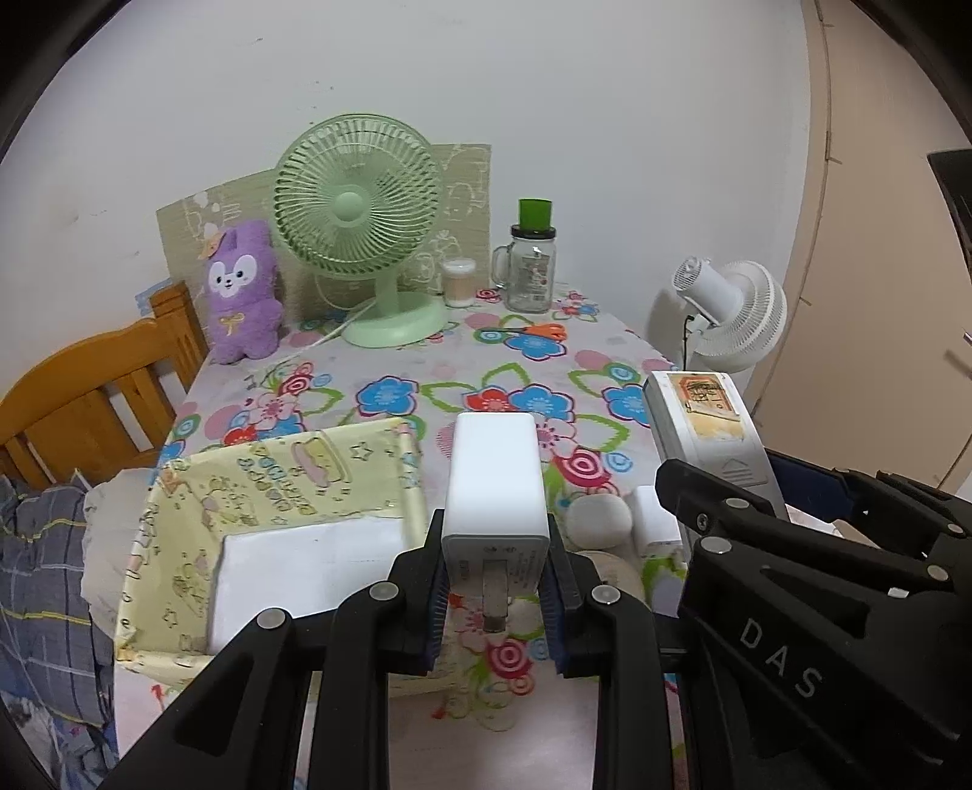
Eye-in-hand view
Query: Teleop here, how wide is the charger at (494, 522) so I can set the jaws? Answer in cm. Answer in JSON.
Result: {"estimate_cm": 2.5}
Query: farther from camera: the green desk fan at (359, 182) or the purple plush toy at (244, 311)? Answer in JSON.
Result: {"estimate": "purple plush toy"}
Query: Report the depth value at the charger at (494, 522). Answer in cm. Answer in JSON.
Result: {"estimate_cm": 8.9}
